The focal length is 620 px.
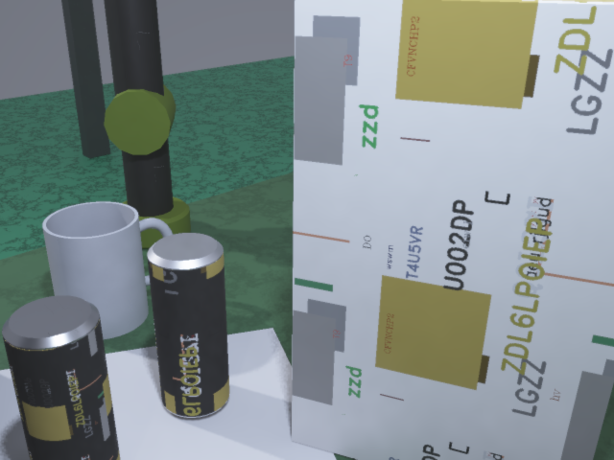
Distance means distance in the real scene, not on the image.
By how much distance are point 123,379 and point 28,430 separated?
0.15 m

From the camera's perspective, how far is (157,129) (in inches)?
26.61

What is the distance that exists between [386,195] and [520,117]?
3.18 inches

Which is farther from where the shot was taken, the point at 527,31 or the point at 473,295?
the point at 473,295

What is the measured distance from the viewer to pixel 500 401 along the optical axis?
37.8 cm

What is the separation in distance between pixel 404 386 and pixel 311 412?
7.3cm

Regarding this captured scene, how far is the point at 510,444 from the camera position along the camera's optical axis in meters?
0.39

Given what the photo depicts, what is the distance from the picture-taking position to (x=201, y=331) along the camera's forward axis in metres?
0.43

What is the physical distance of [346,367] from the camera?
0.41 m

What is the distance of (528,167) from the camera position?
1.048 feet

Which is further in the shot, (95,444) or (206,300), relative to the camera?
(206,300)

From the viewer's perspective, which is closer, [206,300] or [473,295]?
[473,295]

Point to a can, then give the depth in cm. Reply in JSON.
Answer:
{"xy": [190, 323], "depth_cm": 42.9}

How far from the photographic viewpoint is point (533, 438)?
380 millimetres

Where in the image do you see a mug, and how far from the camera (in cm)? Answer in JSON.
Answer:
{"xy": [102, 261], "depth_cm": 53.0}

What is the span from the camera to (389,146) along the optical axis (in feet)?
1.11

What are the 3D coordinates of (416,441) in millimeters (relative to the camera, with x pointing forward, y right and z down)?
(411, 71, 138)

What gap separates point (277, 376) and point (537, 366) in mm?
225

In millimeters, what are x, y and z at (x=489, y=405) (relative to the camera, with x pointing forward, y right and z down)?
(382, 110, 106)
